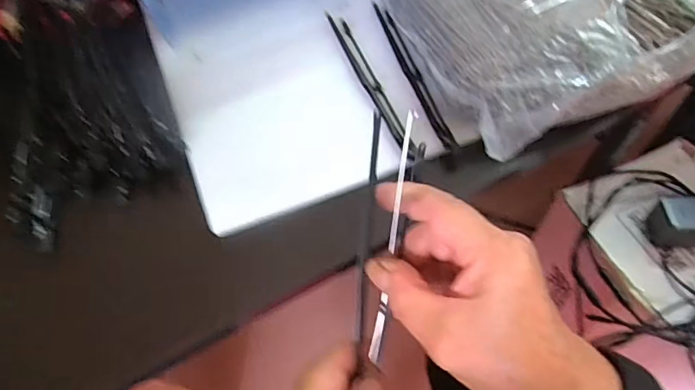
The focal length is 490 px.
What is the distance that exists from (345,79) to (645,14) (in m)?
0.245

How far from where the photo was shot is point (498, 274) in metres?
0.213

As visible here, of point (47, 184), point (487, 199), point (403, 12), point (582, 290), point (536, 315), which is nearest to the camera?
point (536, 315)

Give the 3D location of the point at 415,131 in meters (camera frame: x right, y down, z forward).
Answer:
(0.053, -0.050, 0.378)

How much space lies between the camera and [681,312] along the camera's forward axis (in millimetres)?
613

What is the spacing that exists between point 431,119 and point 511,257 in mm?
186

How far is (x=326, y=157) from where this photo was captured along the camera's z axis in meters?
0.387

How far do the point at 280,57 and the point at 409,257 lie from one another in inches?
9.77

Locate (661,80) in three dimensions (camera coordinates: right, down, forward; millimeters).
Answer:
(234, -85, 360)

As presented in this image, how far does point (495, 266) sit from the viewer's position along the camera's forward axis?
0.214 meters

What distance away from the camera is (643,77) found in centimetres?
34.6

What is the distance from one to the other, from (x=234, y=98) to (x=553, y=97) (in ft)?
0.811

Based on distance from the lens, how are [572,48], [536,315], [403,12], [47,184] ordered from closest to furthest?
[536,315], [572,48], [47,184], [403,12]

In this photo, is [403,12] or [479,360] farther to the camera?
[403,12]

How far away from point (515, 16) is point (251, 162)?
224 millimetres

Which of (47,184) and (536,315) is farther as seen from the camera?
(47,184)

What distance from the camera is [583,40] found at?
0.322 metres

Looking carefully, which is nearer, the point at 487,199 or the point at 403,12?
the point at 403,12

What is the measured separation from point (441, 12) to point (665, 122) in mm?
726

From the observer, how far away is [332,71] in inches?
16.86

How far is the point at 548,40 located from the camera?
330 millimetres

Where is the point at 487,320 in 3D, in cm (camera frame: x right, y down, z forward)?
(6.2, 5.6, 21.4)

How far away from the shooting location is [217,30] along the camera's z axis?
0.434 meters
